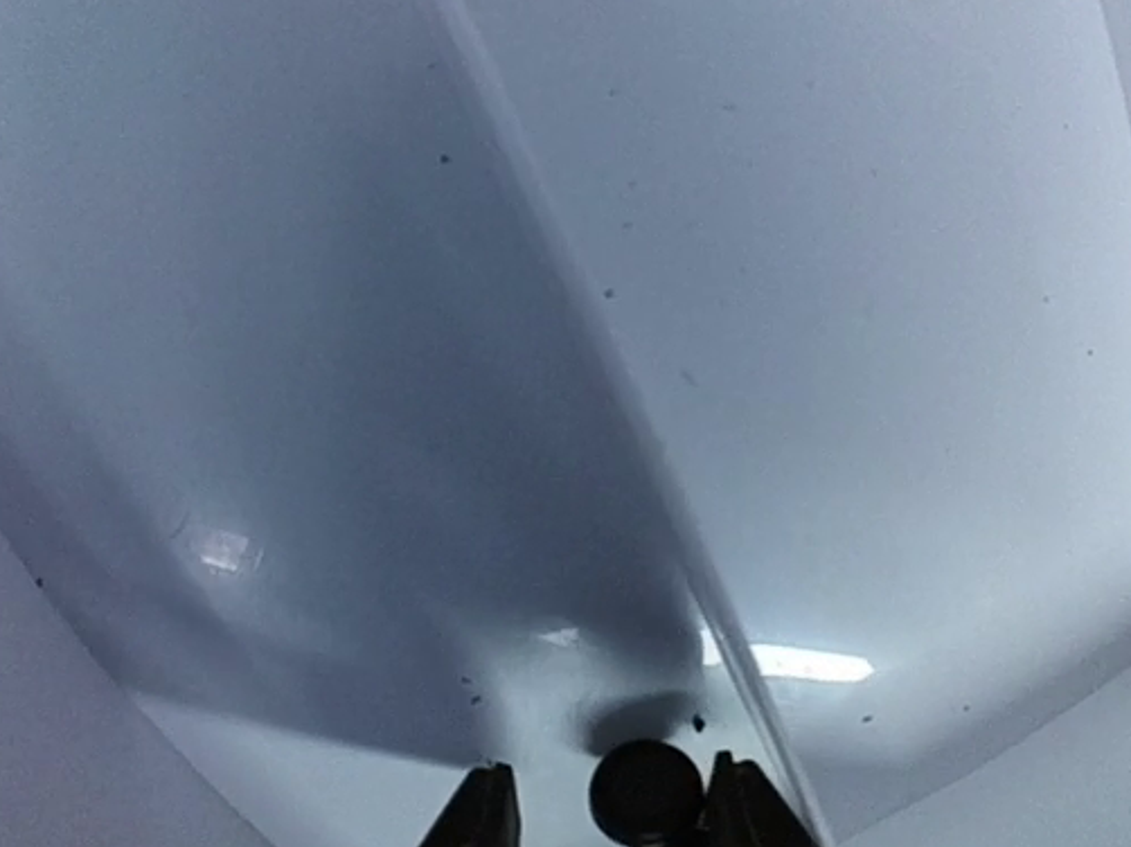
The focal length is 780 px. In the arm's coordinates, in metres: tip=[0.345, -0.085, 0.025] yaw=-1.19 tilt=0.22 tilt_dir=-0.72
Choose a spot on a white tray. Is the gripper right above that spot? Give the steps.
White tray: at (909, 296)
Spot straight below the gripper: (610, 782)
Offset right in the image ~ 0.038 m
Offset up in the image ~ 0.062 m
Image right, in the arm's axes = (cos(yaw), sin(yaw)) = (cos(-1.19), sin(-1.19)) = (0.372, -0.928)
Image up, in the arm's axes = (-sin(yaw), cos(yaw)) = (0.928, 0.372)
Move = offset right * image right + offset up * image up = 0.038 * (0.372, -0.928) + 0.062 * (0.928, 0.372) = (0.072, -0.012) m
Goal = tip + move = (0.345, -0.085) + (0.072, -0.012) = (0.417, -0.097) m
Length of the move = sqrt(0.072**2 + (-0.012)**2) = 0.073 m
Lined up (within 0.02 m)? 0.073 >= 0.02, so no
